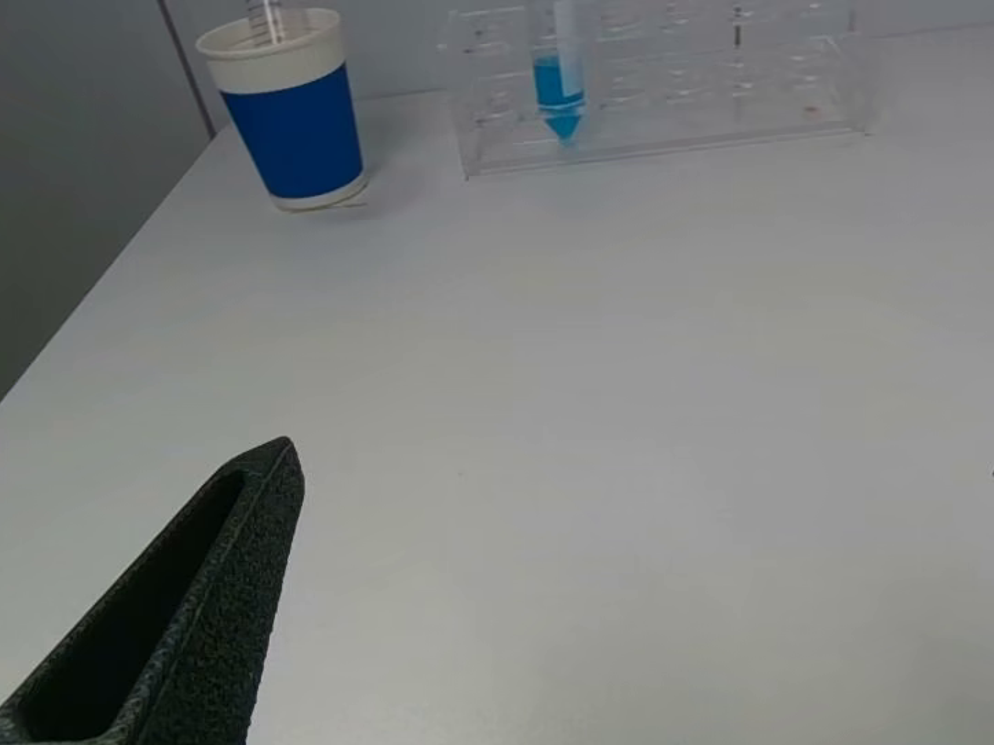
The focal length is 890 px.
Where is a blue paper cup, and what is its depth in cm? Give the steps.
Location: (279, 77)
Opposite edges: (237, 125), (351, 94)
Apparent span = √((351 − 237)² + (125 − 94)²) = 118 px
Real span ≈ 6.4 cm
Depth = focal length × real span / apparent span = 890 × 6.4 / 118 = 48.3 cm
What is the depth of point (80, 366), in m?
0.42
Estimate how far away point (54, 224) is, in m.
0.82
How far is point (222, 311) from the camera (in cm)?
43.9
